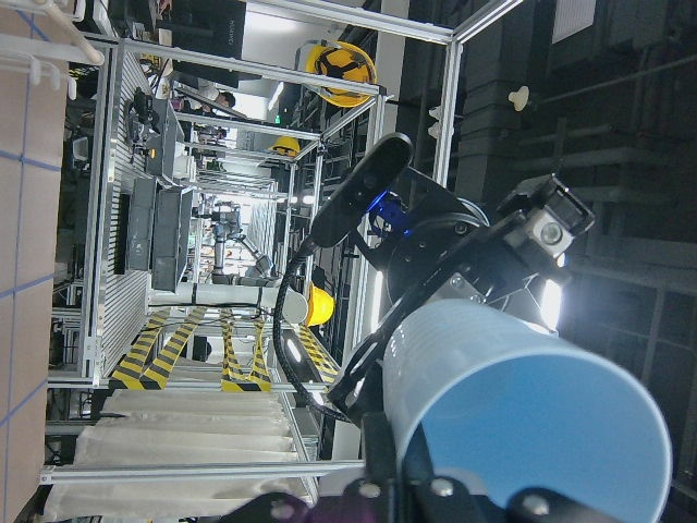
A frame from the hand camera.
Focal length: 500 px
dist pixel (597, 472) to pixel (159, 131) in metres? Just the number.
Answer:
2.29
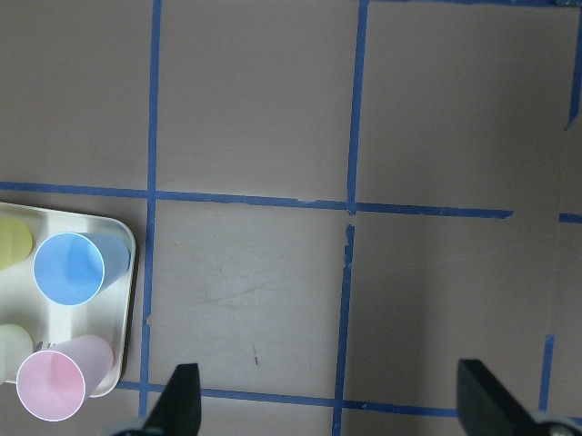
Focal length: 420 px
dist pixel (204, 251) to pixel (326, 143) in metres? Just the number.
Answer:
0.19
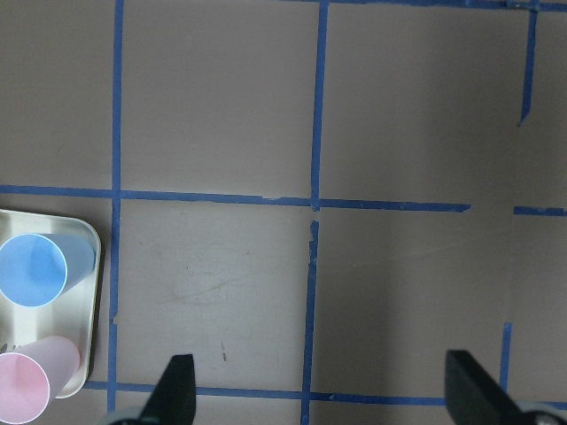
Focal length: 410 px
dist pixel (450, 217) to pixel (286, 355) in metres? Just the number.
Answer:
0.26
